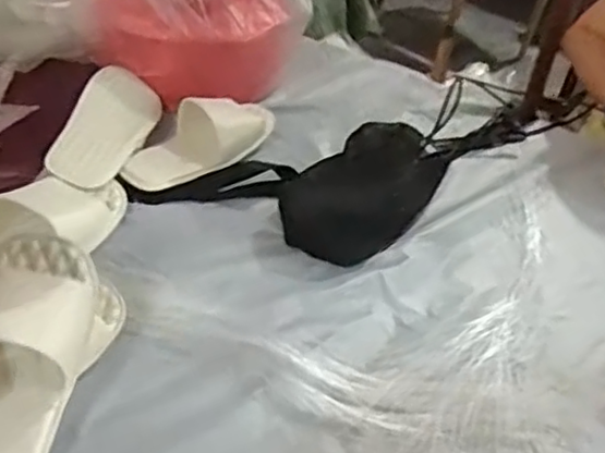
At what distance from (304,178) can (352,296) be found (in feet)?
0.555

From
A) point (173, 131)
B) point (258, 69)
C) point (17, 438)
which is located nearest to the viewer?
point (17, 438)

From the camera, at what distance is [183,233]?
815 millimetres

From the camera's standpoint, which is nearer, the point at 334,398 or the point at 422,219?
the point at 334,398

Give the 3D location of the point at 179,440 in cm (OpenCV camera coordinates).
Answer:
(-10.3, 17.8, 61.7)

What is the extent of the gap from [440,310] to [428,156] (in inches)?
8.41

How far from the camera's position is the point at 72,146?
843 mm

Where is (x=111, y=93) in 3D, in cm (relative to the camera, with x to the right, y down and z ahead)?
(-24.3, -17.0, 91.7)

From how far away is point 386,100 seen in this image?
1033mm

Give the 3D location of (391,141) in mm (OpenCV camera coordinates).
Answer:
(107, -103, 869)

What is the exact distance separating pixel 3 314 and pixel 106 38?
51.1 cm

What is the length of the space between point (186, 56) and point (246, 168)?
21.4 cm

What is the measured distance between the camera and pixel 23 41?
3.546ft

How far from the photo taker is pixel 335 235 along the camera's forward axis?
79.8cm

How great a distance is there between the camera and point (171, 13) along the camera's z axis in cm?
96.7

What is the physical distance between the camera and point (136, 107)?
92.3 cm

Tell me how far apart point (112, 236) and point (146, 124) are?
0.190 m

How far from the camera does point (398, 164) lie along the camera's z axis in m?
0.828

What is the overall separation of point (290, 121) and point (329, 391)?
437 millimetres

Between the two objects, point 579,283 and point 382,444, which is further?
point 579,283

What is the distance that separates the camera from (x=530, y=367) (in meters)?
0.698

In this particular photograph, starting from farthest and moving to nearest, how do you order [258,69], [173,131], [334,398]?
1. [258,69]
2. [173,131]
3. [334,398]

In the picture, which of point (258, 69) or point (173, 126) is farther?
point (258, 69)
